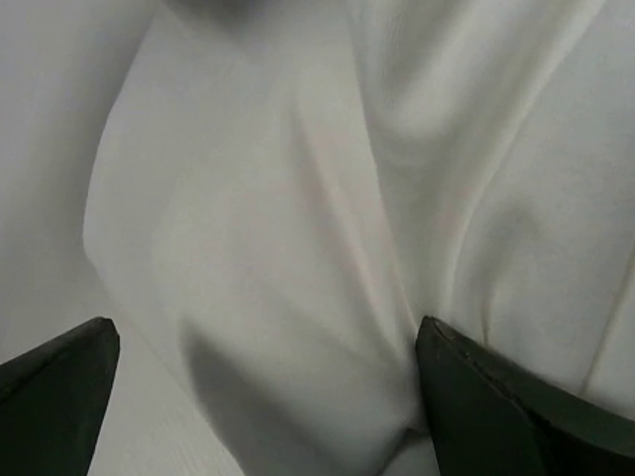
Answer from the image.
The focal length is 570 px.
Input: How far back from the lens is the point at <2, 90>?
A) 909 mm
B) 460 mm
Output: B) 460 mm
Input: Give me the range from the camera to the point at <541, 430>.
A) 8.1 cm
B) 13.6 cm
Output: A) 8.1 cm
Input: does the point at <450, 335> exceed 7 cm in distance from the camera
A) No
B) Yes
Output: B) Yes
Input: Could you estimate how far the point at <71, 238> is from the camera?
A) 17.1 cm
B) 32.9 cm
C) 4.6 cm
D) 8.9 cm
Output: B) 32.9 cm
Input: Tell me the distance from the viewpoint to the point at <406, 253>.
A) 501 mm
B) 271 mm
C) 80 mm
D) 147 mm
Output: D) 147 mm
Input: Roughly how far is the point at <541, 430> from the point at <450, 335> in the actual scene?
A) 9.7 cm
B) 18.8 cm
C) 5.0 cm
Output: C) 5.0 cm
